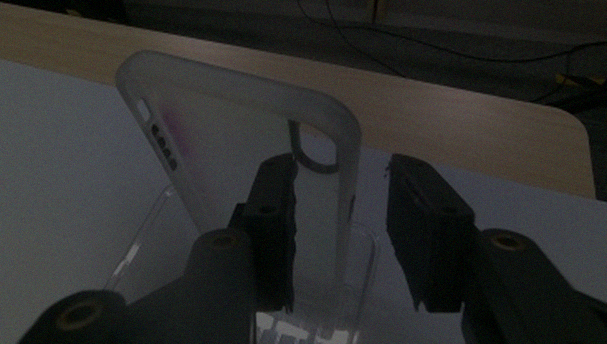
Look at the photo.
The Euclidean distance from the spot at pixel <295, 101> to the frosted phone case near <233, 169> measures 5.8 cm.
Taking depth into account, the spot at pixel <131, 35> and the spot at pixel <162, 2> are 147.7 cm apart.
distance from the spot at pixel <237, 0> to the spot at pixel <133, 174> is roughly 156.2 cm
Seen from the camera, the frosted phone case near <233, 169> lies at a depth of 12.8 cm.
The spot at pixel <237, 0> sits 160.2 cm from the camera.
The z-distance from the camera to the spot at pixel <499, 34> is 136.7 cm.
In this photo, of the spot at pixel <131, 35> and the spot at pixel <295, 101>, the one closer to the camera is the spot at pixel <295, 101>.
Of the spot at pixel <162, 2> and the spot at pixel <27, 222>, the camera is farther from the spot at pixel <162, 2>.
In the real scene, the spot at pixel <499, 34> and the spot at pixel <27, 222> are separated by 157.8 cm, point to point.
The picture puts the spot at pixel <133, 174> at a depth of 25.8 cm.
